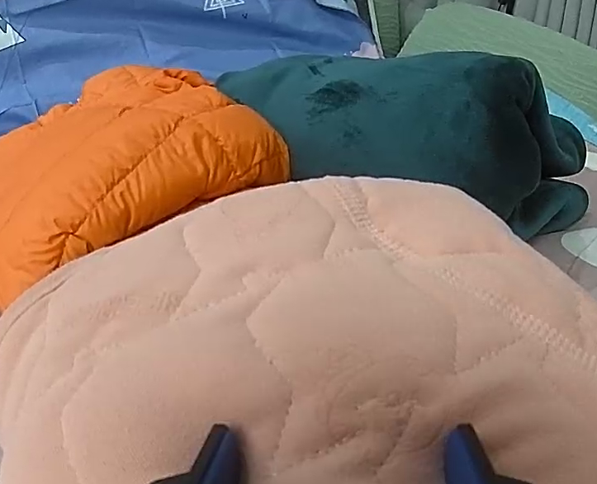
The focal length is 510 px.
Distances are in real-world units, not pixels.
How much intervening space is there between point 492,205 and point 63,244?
0.840 ft

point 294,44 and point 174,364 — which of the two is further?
point 294,44

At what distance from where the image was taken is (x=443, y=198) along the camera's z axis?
0.193 metres

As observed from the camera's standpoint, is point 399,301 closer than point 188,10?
Yes

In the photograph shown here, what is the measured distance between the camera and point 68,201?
0.282 metres

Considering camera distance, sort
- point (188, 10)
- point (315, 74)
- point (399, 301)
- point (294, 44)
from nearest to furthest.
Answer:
point (399, 301)
point (315, 74)
point (188, 10)
point (294, 44)

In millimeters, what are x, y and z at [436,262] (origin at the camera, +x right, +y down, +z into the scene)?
(45, 6, 161)

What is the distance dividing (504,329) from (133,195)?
0.768 feet

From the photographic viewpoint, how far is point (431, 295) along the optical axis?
0.147 metres

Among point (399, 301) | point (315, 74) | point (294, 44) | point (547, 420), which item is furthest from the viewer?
point (294, 44)

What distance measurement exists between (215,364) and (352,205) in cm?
8.6

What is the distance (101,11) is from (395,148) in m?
0.803

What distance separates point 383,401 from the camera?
0.390 ft

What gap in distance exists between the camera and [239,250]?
0.172m

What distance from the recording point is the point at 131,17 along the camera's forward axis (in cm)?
89.1

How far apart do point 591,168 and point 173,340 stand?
0.610m

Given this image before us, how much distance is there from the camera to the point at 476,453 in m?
0.097

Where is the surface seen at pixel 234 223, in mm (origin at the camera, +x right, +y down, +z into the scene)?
(-23, -7, 186)

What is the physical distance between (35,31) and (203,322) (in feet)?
2.990

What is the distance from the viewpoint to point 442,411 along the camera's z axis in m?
0.117

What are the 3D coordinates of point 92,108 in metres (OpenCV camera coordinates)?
(-0.173, -0.116, 0.394)

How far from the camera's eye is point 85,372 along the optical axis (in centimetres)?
13.8

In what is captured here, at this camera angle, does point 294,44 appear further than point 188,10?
Yes
